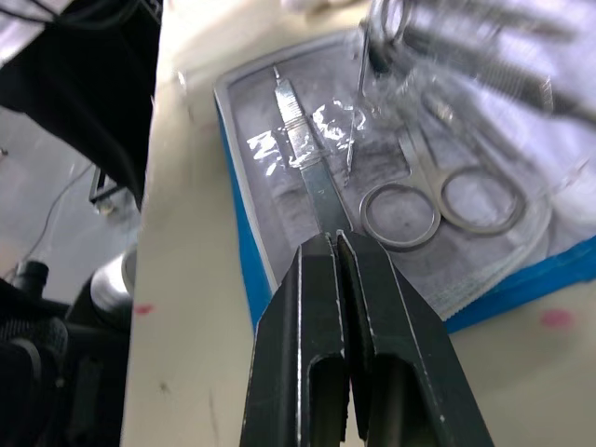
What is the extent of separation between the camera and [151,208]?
19.2cm

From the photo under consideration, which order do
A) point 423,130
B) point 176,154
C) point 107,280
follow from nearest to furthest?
1. point 423,130
2. point 176,154
3. point 107,280

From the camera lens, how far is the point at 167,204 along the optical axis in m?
0.19

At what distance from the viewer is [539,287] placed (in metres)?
0.10

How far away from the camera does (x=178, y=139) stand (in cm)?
22.7

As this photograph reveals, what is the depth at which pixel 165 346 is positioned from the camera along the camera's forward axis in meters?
0.14

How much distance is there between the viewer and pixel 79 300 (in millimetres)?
349

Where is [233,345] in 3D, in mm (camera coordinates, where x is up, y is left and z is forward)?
(-44, 22, 125)

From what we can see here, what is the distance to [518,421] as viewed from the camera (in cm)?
8.5

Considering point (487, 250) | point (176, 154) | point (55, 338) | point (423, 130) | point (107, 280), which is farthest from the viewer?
point (107, 280)

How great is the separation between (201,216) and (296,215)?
5.6cm

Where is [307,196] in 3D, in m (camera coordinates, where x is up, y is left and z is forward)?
(0.007, -0.003, 0.131)

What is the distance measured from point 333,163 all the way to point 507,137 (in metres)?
0.06

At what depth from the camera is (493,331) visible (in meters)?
0.10

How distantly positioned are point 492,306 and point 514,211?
0.095 ft

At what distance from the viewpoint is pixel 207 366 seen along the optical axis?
0.12 m

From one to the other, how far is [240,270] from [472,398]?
0.306 ft

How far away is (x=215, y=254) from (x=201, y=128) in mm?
106

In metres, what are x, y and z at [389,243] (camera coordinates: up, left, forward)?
(-0.008, -0.027, 0.109)

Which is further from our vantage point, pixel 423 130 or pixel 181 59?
pixel 181 59

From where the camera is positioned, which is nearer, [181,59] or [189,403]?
[189,403]

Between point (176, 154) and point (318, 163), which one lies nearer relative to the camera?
point (318, 163)

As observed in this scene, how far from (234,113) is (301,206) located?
0.07 meters
